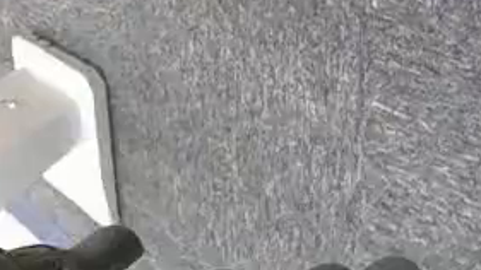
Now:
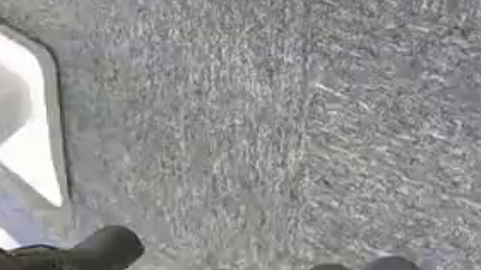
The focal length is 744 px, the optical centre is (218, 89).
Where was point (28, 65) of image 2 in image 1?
[78, 87]
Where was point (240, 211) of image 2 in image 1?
[294, 234]
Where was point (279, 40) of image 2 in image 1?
[335, 58]
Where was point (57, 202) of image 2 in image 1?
[107, 225]
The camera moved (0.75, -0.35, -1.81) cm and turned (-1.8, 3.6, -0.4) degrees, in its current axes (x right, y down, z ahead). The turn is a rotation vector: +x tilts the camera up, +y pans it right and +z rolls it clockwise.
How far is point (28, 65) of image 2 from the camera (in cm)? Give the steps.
Match in image 1: (78, 87)
Lens distortion: small
With the camera's turn undone = (78, 87) rotated by (1.8, -3.6, 0.4) degrees = (29, 62)
Shift in y = 62 - 65 = -3 px, too small to triangulate
Depth ≈ 118.0 cm
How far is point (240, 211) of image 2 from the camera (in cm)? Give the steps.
Match in image 1: (294, 234)
Lens distortion: small
With the camera's turn undone = (294, 234) rotated by (1.8, -3.6, 0.4) degrees = (246, 210)
Shift in x = 246 - 240 = 6 px, too small to triangulate
Depth ≈ 101.1 cm
